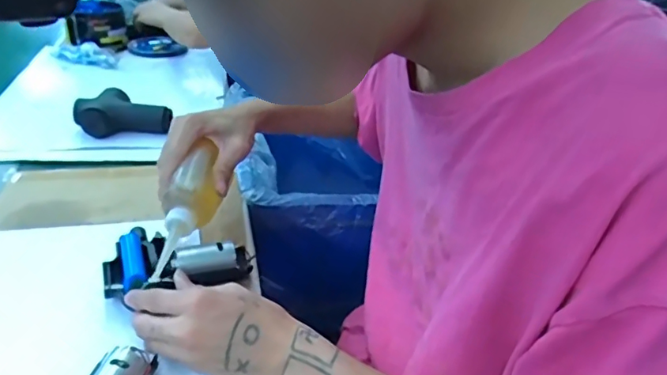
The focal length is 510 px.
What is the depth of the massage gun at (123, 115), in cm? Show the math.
Endpoints: (73, 117), (171, 109)
True size ≈ 15.3 cm
Size in the image = √((171 - 73)² + (117 - 109)²) = 98 px
Distance from the camera = focal length × true size / size in the image = 510 × 15.3 / 98 = 79.6 cm
